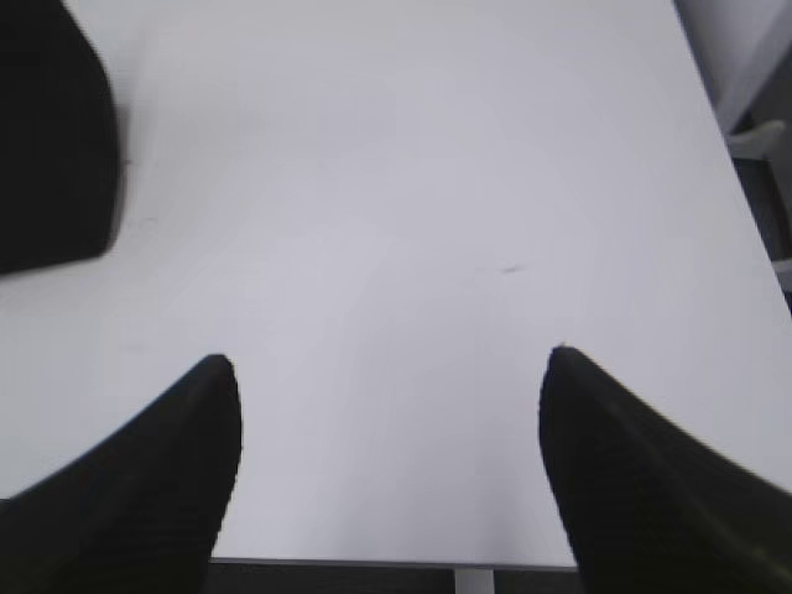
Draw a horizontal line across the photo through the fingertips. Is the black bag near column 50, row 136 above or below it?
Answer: The black bag near column 50, row 136 appears above the fingertips in the photo.
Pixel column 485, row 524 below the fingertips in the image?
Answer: Yes.
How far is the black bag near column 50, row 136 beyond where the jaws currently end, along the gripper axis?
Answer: 23.7 cm more.
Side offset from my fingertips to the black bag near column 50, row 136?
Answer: 18.0 cm to the left.
